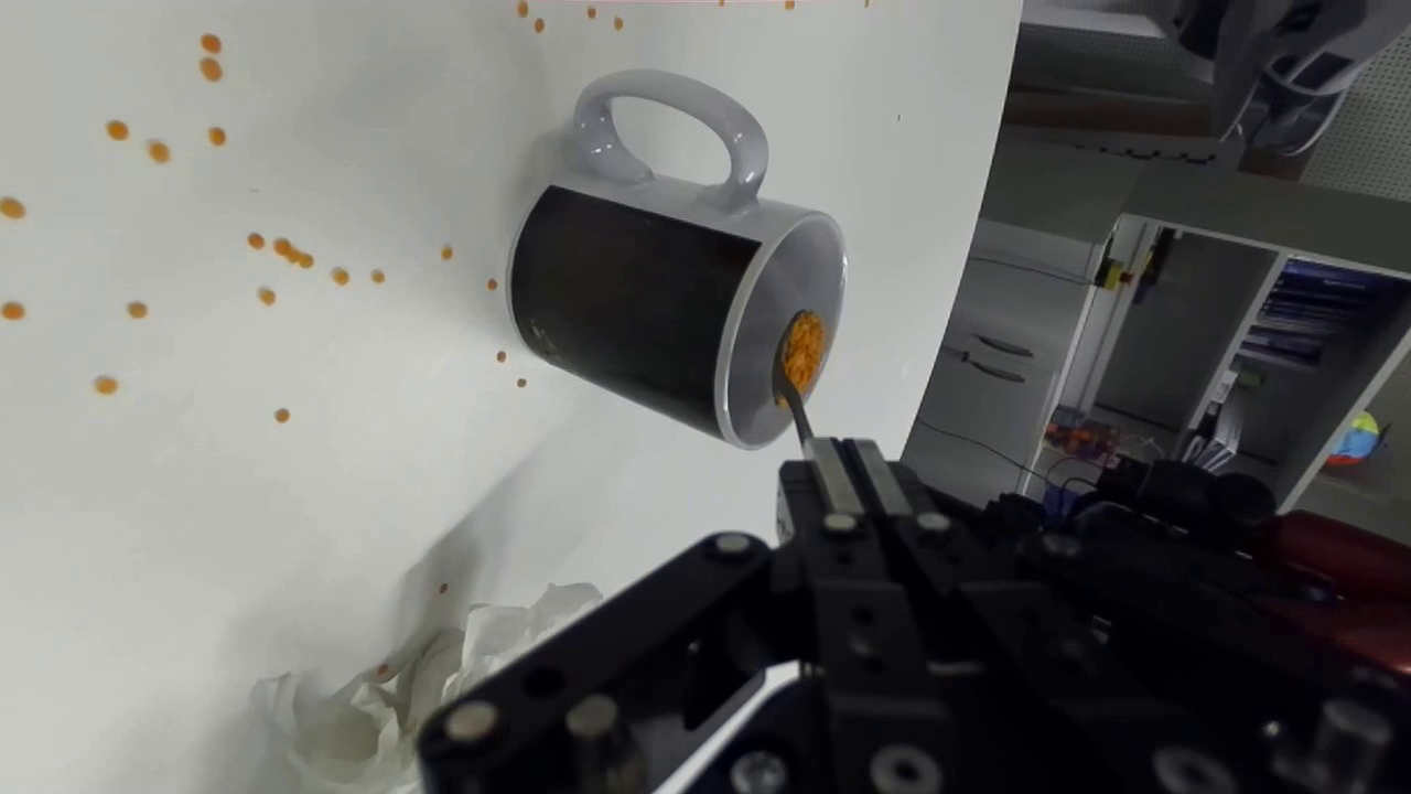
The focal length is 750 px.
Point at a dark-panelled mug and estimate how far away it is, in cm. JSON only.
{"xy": [638, 302], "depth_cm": 24.5}
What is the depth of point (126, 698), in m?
0.216
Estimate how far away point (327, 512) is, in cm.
25.1
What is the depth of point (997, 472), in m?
2.605
